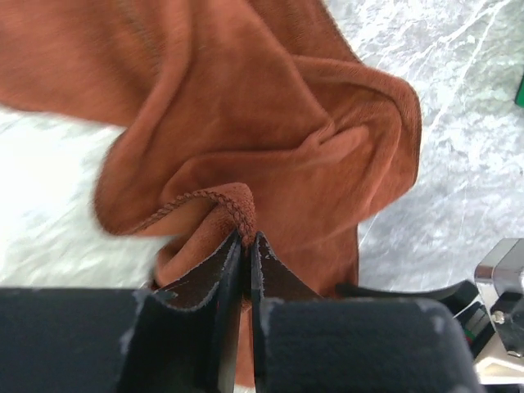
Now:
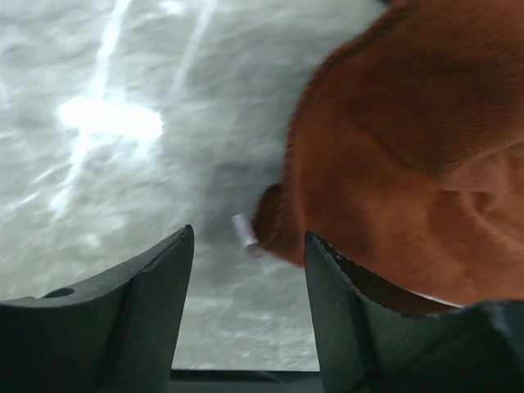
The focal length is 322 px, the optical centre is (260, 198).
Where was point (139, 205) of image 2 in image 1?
out of view
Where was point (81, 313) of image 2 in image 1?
on the gripper
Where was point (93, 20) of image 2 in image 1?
out of view
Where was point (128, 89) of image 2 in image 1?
out of view
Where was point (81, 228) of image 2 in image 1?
out of view
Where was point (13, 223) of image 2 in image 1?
out of view
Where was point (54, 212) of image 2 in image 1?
out of view
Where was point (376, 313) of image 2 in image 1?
on the gripper
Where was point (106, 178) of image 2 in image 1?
out of view
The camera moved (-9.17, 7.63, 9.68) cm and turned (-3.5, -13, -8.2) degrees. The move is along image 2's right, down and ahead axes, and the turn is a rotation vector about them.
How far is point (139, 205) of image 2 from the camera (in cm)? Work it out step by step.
Same point in image 1: out of view, so can't triangulate
Depth ≈ 16.1 cm
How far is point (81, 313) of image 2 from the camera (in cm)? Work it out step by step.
Same point in image 1: it moves with the camera, so can't triangulate
Depth ≈ 5.8 cm
